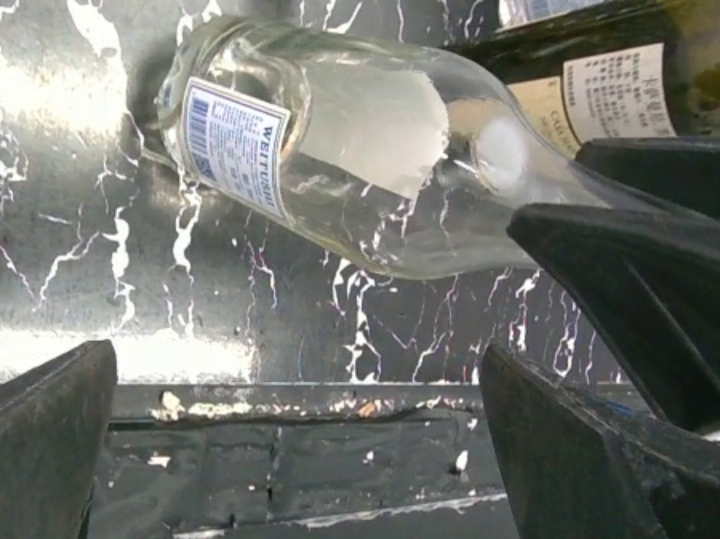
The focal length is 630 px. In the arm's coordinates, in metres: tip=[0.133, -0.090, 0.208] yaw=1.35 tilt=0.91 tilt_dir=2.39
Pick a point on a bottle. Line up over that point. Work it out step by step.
Bottle: at (389, 152)
Spot straight below the gripper: (86, 276)
Gap right in the picture ~ 0.061 m
Gap up in the picture ~ 0.054 m
Picture right, in the arm's axes = (cos(yaw), sin(yaw)) = (cos(1.35), sin(1.35)) = (0.219, 0.976)
Picture up, in the arm's axes = (-sin(yaw), cos(yaw)) = (-0.976, 0.219)
Move = gap right * picture right + gap up * picture up = 0.061 * (0.219, 0.976) + 0.054 * (-0.976, 0.219) = (-0.039, 0.071) m
New position = tip + move = (0.133, -0.090) + (-0.039, 0.071) = (0.094, -0.019) m
Distance to move = sqrt((-0.039)**2 + 0.071**2) = 0.081 m
Lined up already (within 0.02 m)? 0.081 >= 0.02, so no
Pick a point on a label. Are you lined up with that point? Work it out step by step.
Label: at (232, 131)
Spot straight below the gripper: (86, 276)
Gap right in the picture ~ 0.032 m
Gap up in the picture ~ 0.064 m
Picture right, in the arm's axes = (cos(yaw), sin(yaw)) = (cos(1.35), sin(1.35)) = (0.219, 0.976)
Picture up, in the arm's axes = (-sin(yaw), cos(yaw)) = (-0.976, 0.219)
Move = gap right * picture right + gap up * picture up = 0.032 * (0.219, 0.976) + 0.064 * (-0.976, 0.219) = (-0.055, 0.045) m
New position = tip + move = (0.133, -0.090) + (-0.055, 0.045) = (0.078, -0.045) m
Distance to move = sqrt((-0.055)**2 + 0.045**2) = 0.071 m
Lined up (within 0.02 m)? 0.071 >= 0.02, so no
